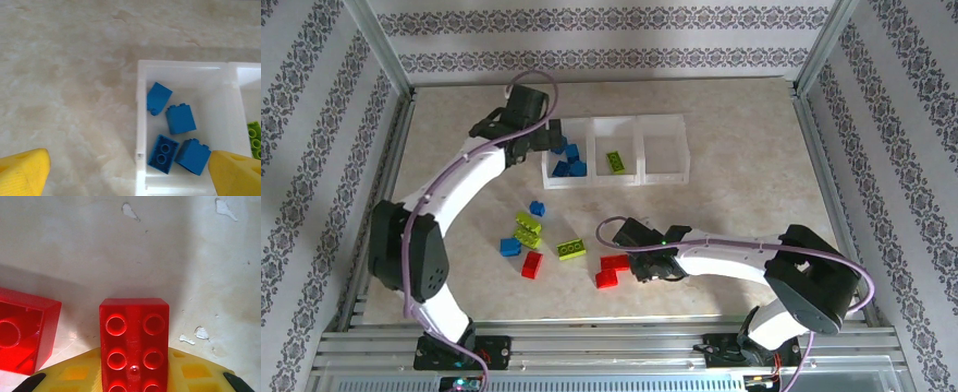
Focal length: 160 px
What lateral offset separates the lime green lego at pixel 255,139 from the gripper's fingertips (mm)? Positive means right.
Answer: +197
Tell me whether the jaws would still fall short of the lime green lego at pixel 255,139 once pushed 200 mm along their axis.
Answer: no
